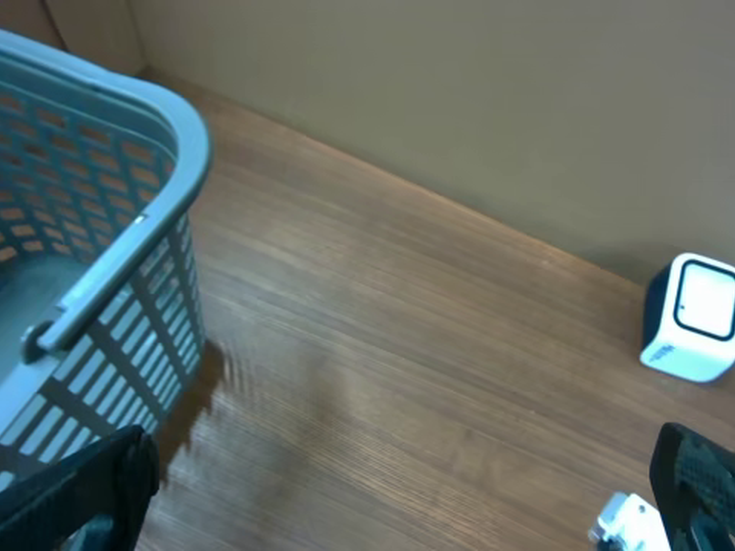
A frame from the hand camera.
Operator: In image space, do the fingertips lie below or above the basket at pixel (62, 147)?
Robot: Below
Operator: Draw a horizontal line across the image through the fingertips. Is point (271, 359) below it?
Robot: No
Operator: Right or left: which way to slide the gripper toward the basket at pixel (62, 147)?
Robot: Left
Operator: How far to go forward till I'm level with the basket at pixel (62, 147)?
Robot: Approx. 305 mm
